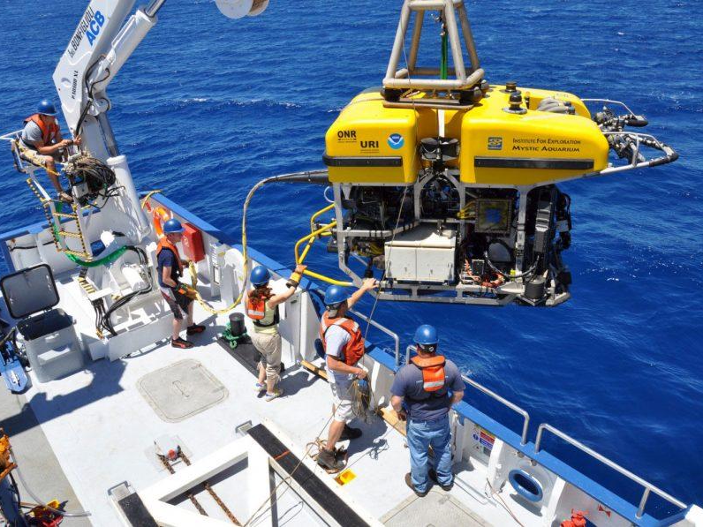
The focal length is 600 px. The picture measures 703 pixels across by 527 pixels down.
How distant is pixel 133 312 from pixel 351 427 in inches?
156

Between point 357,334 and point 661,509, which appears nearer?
point 357,334

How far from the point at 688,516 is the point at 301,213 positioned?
46.9 feet

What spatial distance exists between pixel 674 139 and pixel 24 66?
3469cm

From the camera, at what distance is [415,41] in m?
6.83

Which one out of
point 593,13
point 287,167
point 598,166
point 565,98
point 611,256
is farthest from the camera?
point 593,13

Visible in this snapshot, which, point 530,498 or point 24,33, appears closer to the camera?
point 530,498

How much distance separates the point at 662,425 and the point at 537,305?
17.1 ft

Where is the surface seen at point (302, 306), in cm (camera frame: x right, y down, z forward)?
(-64, 56, 780)

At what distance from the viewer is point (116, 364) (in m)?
8.24

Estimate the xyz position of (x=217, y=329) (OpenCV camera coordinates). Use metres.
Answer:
(-1.98, 0.98, 8.90)

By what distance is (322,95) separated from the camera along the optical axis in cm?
2685

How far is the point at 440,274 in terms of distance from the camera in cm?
646

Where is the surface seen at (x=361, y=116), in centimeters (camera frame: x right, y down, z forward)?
(10, -150, 614)

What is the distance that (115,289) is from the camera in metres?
9.26

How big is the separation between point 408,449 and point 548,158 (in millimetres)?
3436

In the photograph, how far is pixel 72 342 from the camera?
7.99m

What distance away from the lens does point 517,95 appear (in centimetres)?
594

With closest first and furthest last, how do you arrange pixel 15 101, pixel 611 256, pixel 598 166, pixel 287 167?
1. pixel 598 166
2. pixel 611 256
3. pixel 287 167
4. pixel 15 101

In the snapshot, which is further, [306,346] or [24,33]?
[24,33]

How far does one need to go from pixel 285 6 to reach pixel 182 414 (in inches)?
1860

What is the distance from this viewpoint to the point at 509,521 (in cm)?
581

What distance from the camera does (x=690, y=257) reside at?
14.4 meters
